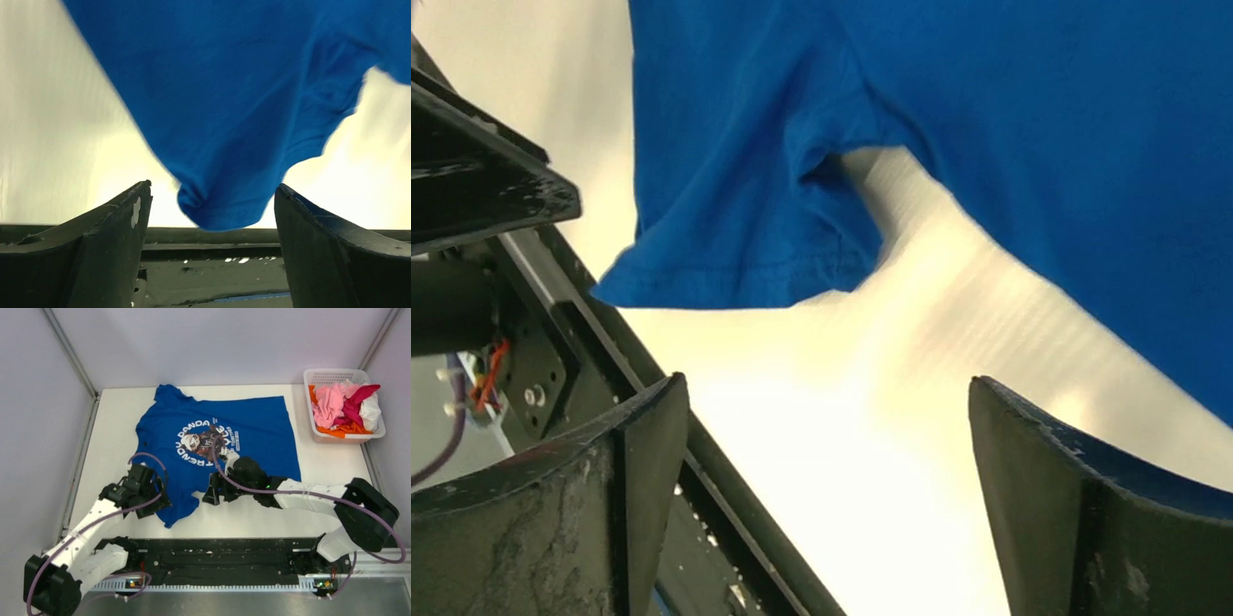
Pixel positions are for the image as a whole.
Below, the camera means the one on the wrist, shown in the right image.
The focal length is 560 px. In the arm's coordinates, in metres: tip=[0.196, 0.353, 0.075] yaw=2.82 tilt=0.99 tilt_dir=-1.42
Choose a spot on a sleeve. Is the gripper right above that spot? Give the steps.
Sleeve: pixel (735, 244)
Where the gripper would land: (930, 363)
Error right in the image ≈ -0.088 m
Error up in the image ≈ 0.046 m
Image right, in the arm's axes = (cos(yaw), sin(yaw)) = (cos(2.82), sin(2.82)) = (-0.949, 0.316)
Image up, in the arm's axes = (-sin(yaw), cos(yaw)) = (-0.316, -0.949)
Move = error right × image right + error up × image up = -0.088 × (-0.949, 0.316) + 0.046 × (-0.316, -0.949) = (0.069, -0.071) m
Goal = tip + move = (0.196, 0.353) + (0.069, -0.071) = (0.265, 0.282) m
Distance to move = √(0.069² + (-0.071)²) = 0.099 m
Lined up (within 0.02 m)? 0.099 ≥ 0.02, so no
